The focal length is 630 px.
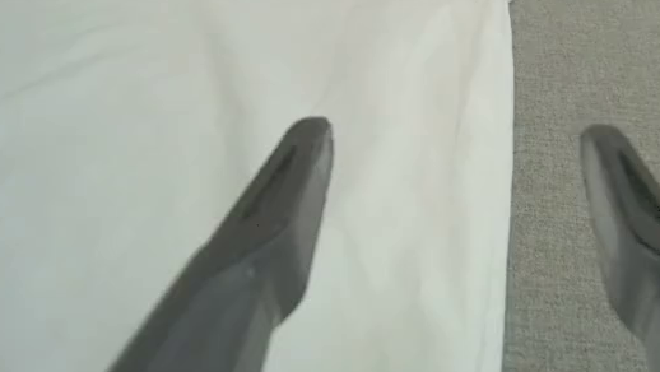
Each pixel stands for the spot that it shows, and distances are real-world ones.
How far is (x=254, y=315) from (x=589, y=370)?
4.97 inches

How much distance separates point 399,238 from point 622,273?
0.12m

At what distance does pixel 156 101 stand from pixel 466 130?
127mm

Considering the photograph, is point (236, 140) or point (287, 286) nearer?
point (287, 286)

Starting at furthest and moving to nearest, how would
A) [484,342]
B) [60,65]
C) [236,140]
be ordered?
1. [60,65]
2. [236,140]
3. [484,342]

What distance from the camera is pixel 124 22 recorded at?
12.36 inches

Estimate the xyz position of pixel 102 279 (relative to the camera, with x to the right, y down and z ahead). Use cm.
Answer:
(-6.8, 2.8, 21.2)

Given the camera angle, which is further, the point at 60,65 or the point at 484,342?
the point at 60,65

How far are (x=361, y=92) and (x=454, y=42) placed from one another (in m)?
0.05

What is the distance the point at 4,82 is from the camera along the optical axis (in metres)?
0.29

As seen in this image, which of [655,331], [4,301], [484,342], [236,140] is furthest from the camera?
[236,140]

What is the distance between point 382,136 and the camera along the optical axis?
0.773ft

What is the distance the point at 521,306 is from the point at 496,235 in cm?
2.6

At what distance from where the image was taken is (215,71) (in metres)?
0.28

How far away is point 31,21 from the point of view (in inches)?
12.78

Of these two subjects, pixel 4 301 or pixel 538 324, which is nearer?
pixel 538 324

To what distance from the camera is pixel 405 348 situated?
181 mm

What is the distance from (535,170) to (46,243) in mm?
165

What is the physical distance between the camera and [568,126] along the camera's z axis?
23.3 cm

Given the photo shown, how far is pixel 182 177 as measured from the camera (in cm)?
23.6

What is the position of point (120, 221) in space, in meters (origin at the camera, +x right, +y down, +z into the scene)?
(-0.068, 0.011, 0.227)

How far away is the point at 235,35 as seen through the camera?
0.980 feet

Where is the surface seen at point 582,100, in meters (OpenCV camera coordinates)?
(0.103, -0.034, 0.244)
